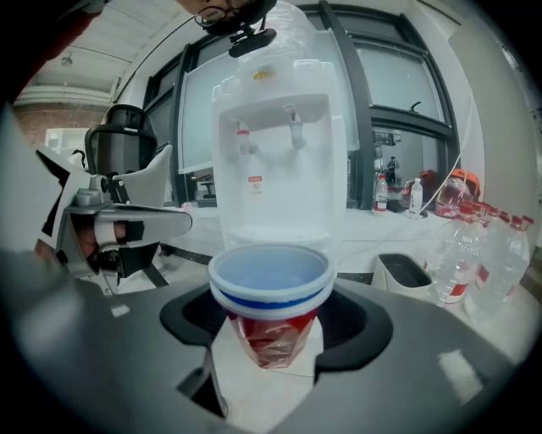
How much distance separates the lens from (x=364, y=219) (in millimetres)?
612

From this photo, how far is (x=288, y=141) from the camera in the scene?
257mm

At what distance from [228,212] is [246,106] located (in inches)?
9.79

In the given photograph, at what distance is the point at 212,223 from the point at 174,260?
1.972ft

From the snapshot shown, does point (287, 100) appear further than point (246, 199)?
No

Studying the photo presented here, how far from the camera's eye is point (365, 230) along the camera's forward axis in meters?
0.539

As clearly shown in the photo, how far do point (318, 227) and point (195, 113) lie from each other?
5.051 ft

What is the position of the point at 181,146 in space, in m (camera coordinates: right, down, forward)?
(-0.971, -0.724, 1.104)

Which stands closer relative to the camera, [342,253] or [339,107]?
[339,107]

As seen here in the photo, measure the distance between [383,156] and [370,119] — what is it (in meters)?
0.301

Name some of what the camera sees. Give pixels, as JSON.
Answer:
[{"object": "upright cup", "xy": [269, 292]}, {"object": "water dispenser", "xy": [279, 161]}]

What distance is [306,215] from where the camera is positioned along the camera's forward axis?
0.928 feet

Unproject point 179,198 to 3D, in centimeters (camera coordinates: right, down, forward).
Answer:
(-99.3, -16.2, 119.4)

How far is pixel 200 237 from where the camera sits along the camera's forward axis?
0.807m

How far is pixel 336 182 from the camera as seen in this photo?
0.227m

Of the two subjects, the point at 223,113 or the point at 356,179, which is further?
the point at 356,179

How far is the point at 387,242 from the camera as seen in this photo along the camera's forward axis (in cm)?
49.9

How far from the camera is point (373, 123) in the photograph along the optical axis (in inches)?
24.81
